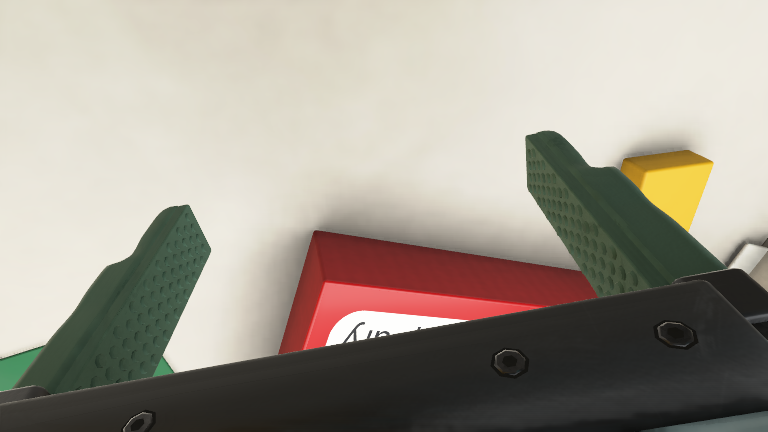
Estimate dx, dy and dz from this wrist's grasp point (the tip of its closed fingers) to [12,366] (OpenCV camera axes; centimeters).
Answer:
(-20.5, 9.3, 10.9)

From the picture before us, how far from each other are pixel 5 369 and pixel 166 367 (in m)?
0.084

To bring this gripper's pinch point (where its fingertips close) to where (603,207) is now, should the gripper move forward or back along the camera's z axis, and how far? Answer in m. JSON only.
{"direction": "back", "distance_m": 0.049}

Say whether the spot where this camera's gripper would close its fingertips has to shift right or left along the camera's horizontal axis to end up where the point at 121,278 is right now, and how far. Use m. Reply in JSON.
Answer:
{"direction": "left", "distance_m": 0.060}

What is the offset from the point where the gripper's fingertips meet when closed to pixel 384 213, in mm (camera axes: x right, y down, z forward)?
(9, 5, 119)

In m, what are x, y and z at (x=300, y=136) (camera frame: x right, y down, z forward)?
(-0.043, -0.041, 0.236)

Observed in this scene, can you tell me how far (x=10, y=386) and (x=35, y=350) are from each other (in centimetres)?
3.2

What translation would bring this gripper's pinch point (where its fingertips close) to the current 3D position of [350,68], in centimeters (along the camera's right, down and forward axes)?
(-0.8, -6.6, 7.2)

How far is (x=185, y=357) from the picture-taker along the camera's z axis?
11.41 inches

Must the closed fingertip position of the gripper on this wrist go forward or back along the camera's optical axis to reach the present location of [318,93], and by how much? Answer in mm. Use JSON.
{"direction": "forward", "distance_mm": 75}

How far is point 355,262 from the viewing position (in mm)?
247

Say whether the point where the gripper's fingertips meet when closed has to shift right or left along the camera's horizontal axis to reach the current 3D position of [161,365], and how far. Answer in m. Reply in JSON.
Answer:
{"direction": "left", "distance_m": 0.132}

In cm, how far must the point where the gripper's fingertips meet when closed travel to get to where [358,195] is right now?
10.9

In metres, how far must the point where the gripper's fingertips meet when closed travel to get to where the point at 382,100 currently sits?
0.100

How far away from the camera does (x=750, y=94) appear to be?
0.291m

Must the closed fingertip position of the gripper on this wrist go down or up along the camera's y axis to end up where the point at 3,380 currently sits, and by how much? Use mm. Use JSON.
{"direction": "down", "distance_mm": 102}

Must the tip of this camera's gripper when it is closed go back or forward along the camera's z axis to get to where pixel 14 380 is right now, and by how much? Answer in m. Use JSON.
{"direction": "forward", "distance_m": 0.114}

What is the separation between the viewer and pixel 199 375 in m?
0.067

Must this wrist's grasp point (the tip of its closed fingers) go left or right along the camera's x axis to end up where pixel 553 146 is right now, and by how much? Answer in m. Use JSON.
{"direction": "right", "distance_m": 0.057}
